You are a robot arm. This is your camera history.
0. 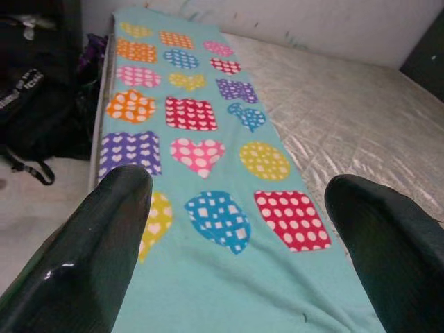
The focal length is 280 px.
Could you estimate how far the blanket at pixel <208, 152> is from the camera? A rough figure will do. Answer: about 67 cm
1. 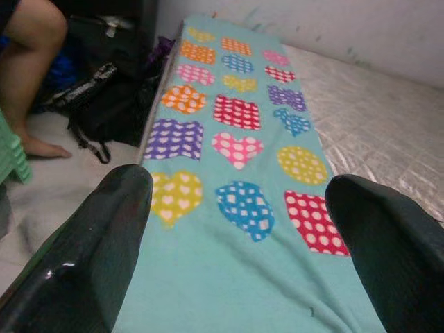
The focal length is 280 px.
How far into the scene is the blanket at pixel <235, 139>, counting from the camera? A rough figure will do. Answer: about 72 cm
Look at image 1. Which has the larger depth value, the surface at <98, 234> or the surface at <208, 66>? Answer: the surface at <208, 66>
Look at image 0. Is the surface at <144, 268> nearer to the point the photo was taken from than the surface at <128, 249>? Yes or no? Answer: no
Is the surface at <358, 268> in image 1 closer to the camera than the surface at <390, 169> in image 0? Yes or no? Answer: yes
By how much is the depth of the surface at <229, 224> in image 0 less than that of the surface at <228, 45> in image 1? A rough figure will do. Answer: 63 cm
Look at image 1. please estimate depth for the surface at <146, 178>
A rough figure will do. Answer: about 10 cm
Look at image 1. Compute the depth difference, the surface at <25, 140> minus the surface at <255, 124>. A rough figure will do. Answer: about 14 cm
